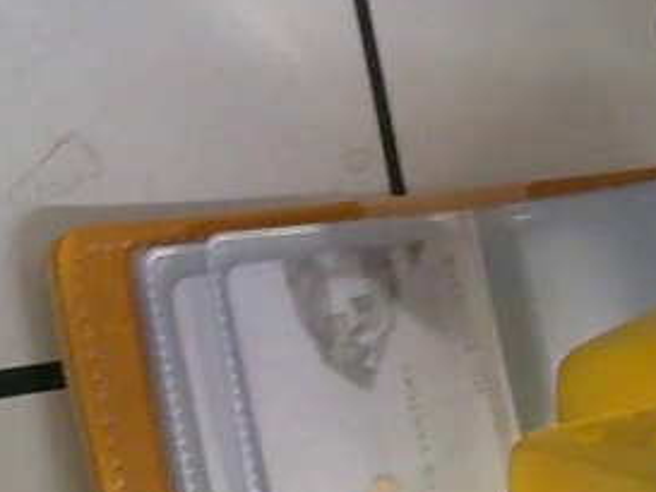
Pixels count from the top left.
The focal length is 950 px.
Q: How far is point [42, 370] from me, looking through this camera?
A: 13.0 cm
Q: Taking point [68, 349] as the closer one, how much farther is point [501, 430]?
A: 3.8 cm
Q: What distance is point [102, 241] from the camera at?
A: 13.3 cm
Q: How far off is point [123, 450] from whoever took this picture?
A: 12.8 cm
